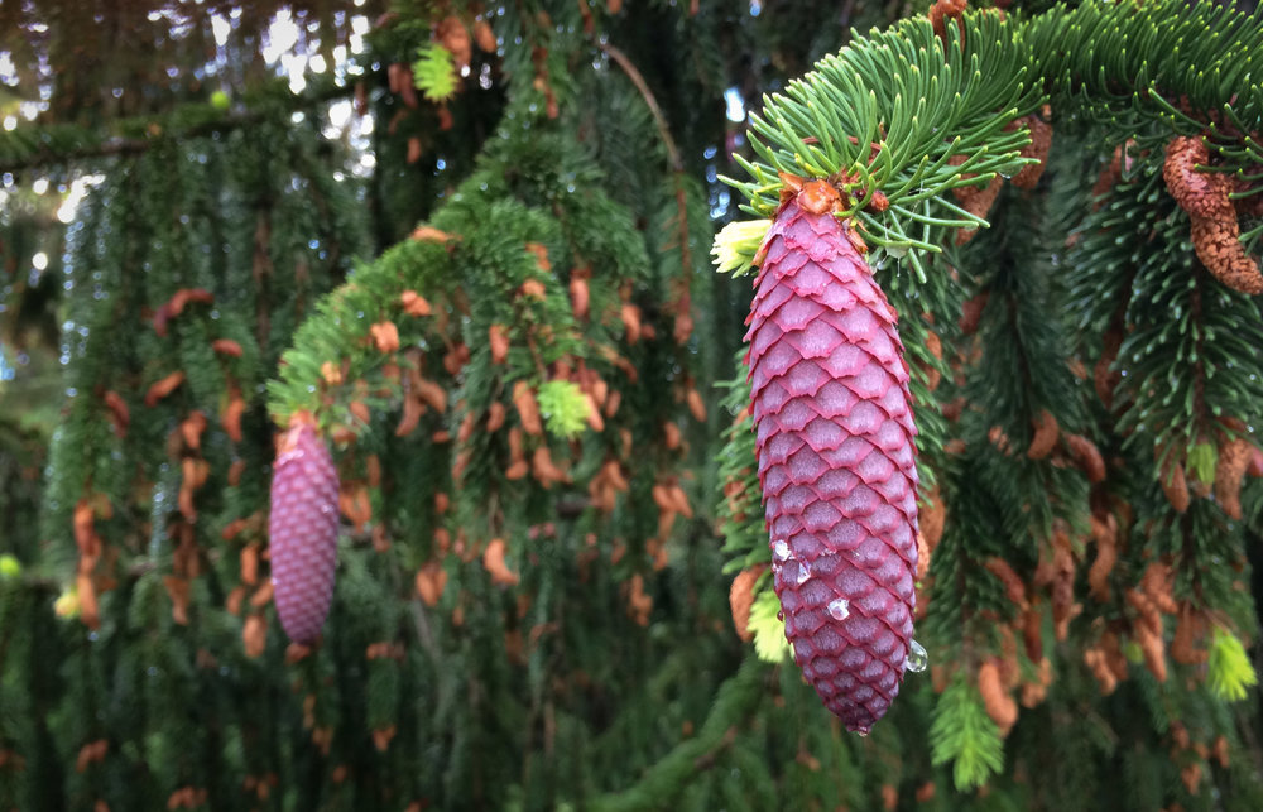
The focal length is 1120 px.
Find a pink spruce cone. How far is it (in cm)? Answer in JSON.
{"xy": [834, 459], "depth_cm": 22.3}
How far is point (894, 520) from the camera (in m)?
0.22
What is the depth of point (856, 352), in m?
0.23
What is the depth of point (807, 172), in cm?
24.2
